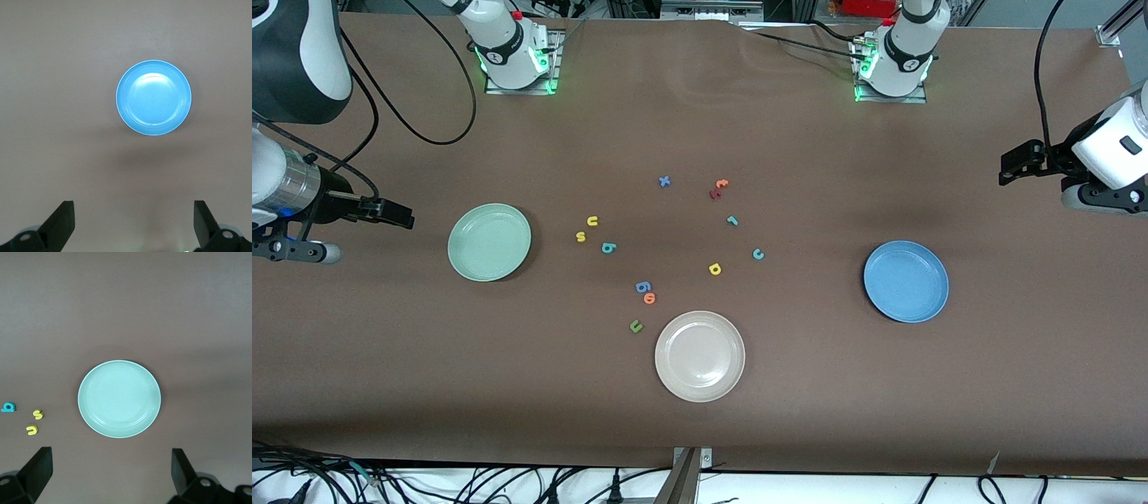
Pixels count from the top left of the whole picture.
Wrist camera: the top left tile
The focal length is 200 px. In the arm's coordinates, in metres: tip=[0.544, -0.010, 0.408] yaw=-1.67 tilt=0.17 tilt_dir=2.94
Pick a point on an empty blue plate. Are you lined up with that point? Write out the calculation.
Empty blue plate: pixel (154, 98)
Where the gripper would land: (146, 113)
Gap right in the picture ≈ 0.023 m
Gap up in the picture ≈ 0.039 m
Picture right, in the arm's axes = (cos(yaw), sin(yaw)) = (cos(-1.67), sin(-1.67)) = (-0.099, -0.995)
Picture up, in the arm's axes = (-sin(yaw), cos(yaw)) = (0.995, -0.099)
Move = gap right · picture right + gap up · picture up = 0.023 · (-0.099, -0.995) + 0.039 · (0.995, -0.099) = (0.037, -0.027) m
Goal = tip + move = (0.544, -0.010) + (0.037, -0.027) = (0.581, -0.037) m
Distance to move = √(0.037² + (-0.027)²) = 0.046 m
Lined up (within 0.02 m)? 0.046 ≥ 0.02, so no
